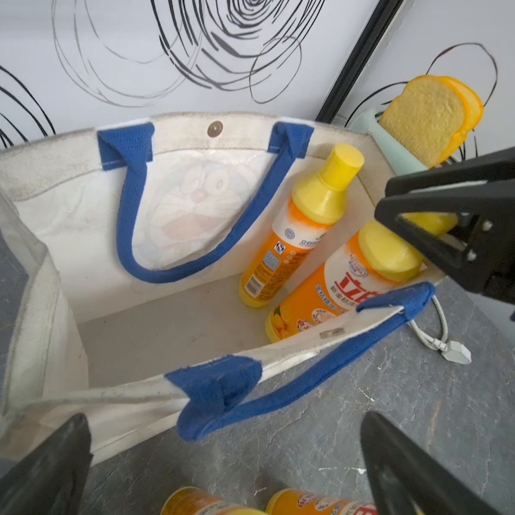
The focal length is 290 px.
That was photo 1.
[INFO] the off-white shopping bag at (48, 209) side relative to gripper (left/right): left
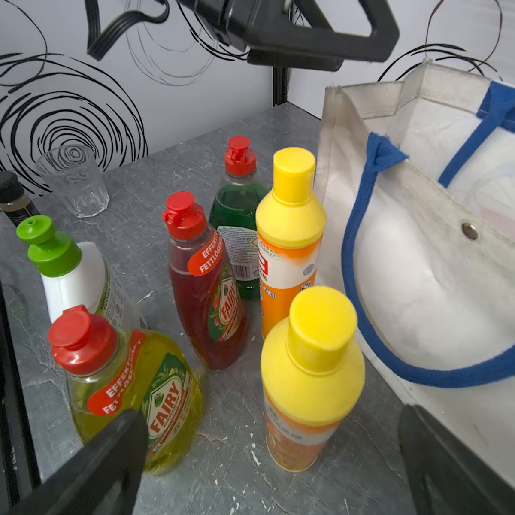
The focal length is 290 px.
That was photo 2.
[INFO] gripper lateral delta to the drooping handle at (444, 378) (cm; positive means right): 13
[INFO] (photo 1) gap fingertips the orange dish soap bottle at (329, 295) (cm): 20
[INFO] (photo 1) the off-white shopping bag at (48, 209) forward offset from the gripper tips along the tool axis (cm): 12
